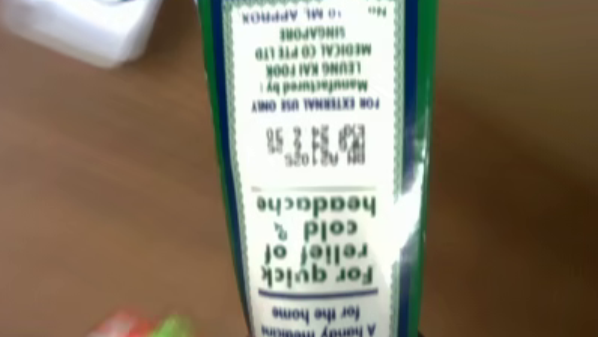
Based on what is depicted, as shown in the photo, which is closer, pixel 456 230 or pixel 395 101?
pixel 395 101

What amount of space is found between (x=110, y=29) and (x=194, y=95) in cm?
10.0

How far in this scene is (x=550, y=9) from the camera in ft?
1.41

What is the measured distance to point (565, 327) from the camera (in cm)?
61.9

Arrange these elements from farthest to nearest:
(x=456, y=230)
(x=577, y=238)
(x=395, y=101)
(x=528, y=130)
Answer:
(x=577, y=238) > (x=528, y=130) > (x=456, y=230) > (x=395, y=101)

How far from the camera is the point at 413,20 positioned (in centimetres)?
5.9

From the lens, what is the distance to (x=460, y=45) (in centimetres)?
51.8

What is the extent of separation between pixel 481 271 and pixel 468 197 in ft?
0.30

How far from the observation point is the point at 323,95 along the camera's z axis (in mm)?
60

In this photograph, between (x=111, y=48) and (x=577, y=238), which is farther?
(x=577, y=238)

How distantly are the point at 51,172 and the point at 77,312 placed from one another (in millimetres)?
110

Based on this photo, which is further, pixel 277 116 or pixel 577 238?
pixel 577 238

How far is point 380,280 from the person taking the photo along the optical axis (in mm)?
63

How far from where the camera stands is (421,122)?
6.1cm

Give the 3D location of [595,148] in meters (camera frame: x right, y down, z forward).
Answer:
(0.390, -0.027, 0.607)

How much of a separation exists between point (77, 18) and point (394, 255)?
0.38 meters

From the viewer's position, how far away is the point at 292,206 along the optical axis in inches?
2.47

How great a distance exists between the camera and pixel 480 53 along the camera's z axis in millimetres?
518

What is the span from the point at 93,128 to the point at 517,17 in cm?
39.6

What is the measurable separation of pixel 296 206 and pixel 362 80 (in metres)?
0.02

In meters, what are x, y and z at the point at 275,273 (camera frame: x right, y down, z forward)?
(-0.003, 0.014, 0.064)

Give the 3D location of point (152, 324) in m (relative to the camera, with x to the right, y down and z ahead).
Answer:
(-0.118, 0.127, 0.405)

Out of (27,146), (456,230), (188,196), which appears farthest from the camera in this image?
(456,230)
